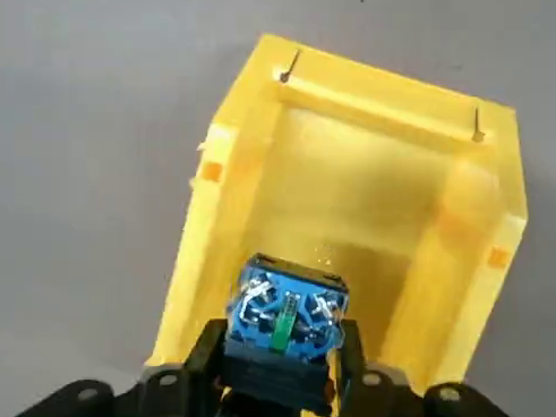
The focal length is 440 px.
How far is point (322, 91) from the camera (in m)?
0.172
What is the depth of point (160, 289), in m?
0.237
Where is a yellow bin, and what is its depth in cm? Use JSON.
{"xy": [376, 177], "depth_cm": 21.4}
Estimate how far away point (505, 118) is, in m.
0.188
